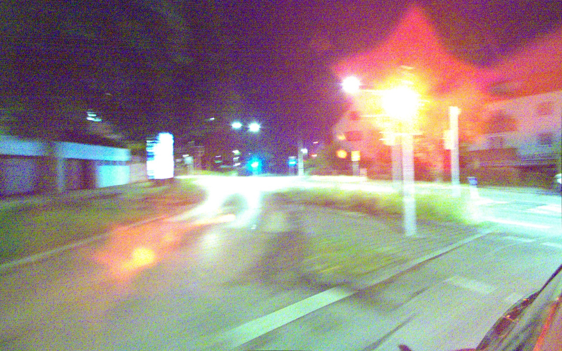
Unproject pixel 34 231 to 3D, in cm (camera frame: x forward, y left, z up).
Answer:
(529, 443, -104)

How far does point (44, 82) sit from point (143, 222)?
4.08 m

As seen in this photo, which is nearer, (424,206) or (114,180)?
(424,206)

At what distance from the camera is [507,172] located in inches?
883

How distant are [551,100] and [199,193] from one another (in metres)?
32.1

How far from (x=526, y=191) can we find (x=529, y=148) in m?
13.6

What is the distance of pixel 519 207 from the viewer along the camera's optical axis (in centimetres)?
1139

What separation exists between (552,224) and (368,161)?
28.0m

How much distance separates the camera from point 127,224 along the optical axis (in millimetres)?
7093

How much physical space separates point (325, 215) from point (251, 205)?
3669 millimetres

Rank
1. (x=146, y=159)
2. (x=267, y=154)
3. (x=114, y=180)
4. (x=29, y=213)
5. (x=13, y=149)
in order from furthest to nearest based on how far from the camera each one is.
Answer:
(x=267, y=154) > (x=146, y=159) > (x=114, y=180) > (x=13, y=149) > (x=29, y=213)

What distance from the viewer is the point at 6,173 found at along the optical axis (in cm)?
1987

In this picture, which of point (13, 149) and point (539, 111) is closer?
point (13, 149)

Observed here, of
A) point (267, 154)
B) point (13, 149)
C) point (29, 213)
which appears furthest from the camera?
point (267, 154)

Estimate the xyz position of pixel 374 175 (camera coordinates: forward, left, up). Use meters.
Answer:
(32.25, -10.83, -0.35)

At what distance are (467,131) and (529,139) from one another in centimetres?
1306

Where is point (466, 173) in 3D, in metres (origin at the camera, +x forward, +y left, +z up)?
(24.71, -16.06, -0.09)

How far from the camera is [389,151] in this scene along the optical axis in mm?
40534

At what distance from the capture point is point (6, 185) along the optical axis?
65.3 ft

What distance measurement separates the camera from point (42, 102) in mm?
7803

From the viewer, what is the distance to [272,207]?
36.1 ft

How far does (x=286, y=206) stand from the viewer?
36.8 ft

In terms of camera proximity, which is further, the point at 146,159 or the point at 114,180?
the point at 146,159
